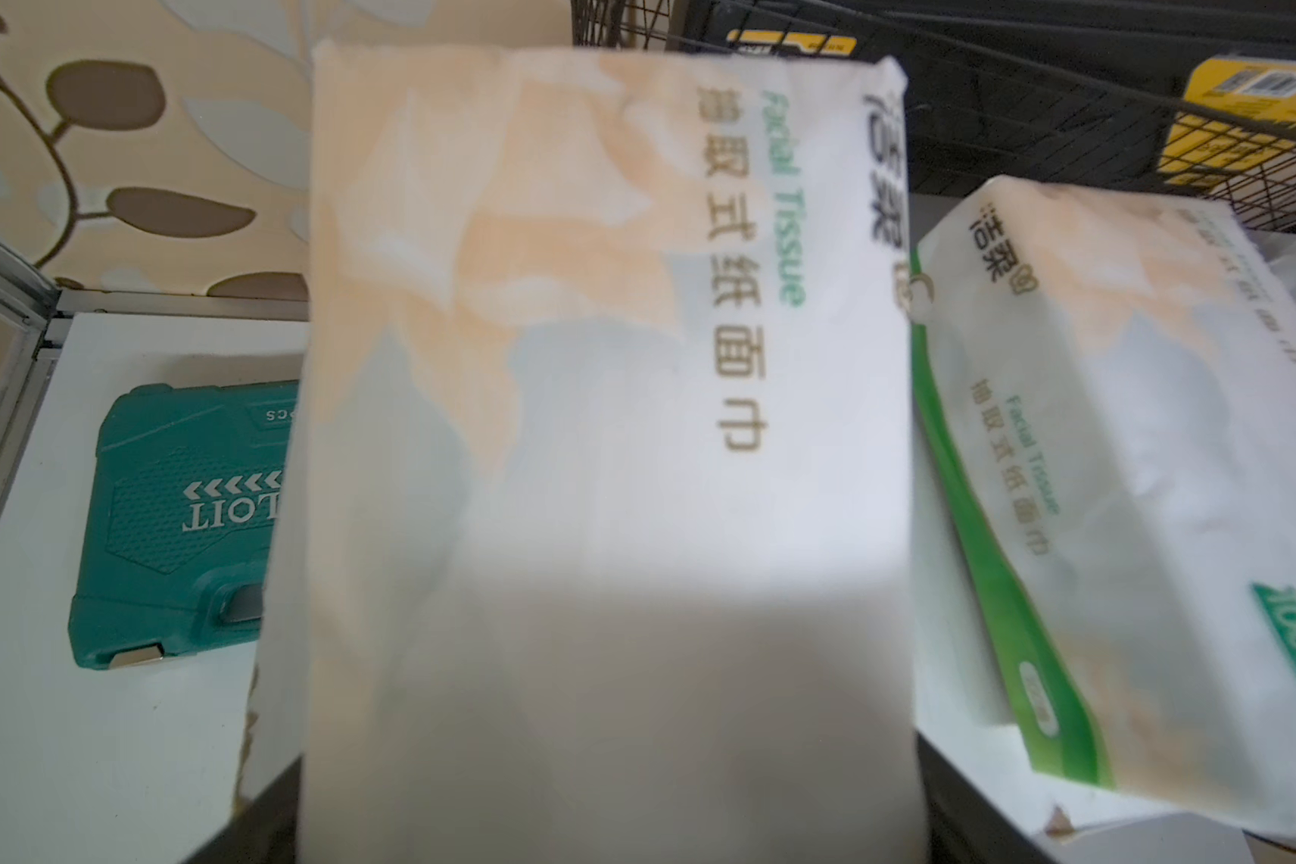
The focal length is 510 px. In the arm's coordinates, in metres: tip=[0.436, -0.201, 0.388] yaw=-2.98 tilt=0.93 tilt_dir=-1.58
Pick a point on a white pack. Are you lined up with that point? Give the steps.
White pack: at (604, 354)
Where the gripper would land if lowered straight down: (524, 676)
Error right in the picture ≈ -0.015 m, ignoring height (the point only appears right of the landing spot because of the viewpoint)
Error up in the picture ≈ 0.037 m
Picture right, in the arm's axes = (cos(yaw), sin(yaw)) = (cos(-2.98), sin(-2.98)) = (-0.987, -0.161)
Picture up, in the arm's axes = (-sin(yaw), cos(yaw)) = (0.161, -0.987)
Move = error right * picture right + error up * picture up = -0.015 * (-0.987, -0.161) + 0.037 * (0.161, -0.987) = (0.021, -0.034) m
New position = tip + move = (0.436, -0.201) + (0.021, -0.034) = (0.457, -0.235) m
Distance to move = sqrt(0.021^2 + (-0.034)^2) = 0.040 m
Lined up (within 0.02 m)? 0.040 >= 0.02, so no
